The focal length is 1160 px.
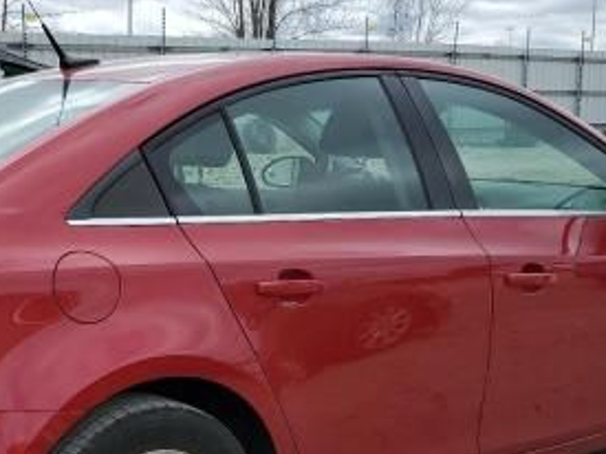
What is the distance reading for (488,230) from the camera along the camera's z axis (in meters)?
3.53

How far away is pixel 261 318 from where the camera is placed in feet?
9.52

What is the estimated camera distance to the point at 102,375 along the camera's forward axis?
2555 mm

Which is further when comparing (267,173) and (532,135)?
(532,135)

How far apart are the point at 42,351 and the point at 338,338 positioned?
873 mm

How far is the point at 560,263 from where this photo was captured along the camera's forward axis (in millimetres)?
3686

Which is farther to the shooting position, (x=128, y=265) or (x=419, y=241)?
(x=419, y=241)

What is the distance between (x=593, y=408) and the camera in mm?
3876

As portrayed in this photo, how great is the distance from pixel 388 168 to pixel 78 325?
3.99 ft

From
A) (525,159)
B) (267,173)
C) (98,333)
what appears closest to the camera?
(98,333)

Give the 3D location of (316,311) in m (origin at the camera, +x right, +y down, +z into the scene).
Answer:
(0.03, 0.22, 3.02)

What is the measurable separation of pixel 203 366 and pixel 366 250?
0.65m

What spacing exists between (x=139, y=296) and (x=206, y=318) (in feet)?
0.62

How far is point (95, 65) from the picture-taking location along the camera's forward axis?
3617 mm

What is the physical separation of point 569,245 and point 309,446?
1.20 m

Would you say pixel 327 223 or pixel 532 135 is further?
pixel 532 135

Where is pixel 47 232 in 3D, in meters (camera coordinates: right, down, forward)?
(-0.58, 0.01, 2.62)

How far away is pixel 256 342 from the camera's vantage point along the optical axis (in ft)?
9.47

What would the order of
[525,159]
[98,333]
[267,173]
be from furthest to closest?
[525,159] → [267,173] → [98,333]

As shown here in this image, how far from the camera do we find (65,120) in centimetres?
297

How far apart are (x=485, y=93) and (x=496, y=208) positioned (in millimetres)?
440

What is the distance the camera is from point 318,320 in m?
3.02

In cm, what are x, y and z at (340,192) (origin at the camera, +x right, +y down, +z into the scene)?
(10, -9, 328)
